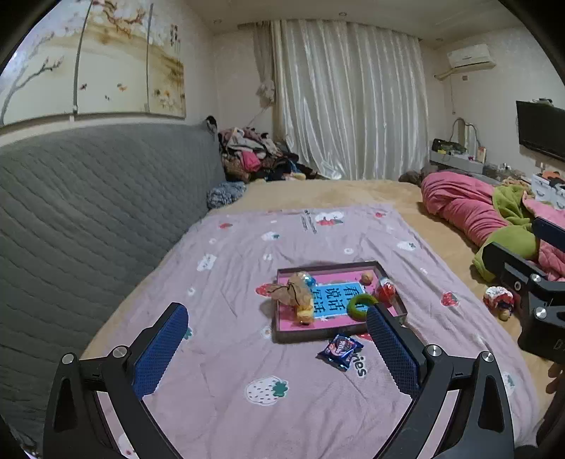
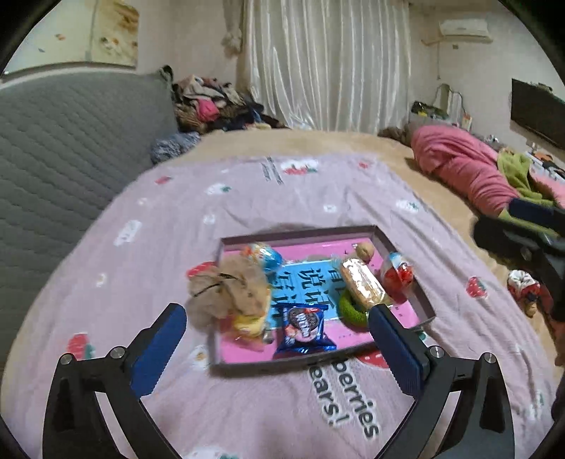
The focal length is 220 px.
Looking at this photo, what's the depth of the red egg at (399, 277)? 278 mm.
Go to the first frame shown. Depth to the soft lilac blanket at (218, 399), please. 307 mm.
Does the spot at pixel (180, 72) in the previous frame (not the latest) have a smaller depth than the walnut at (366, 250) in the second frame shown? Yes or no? No.
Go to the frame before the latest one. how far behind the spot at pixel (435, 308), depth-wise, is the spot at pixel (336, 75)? 1664 mm.
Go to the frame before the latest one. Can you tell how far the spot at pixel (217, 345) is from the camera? 424 mm.
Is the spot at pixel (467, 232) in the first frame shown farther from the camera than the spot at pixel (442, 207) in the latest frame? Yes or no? Yes.
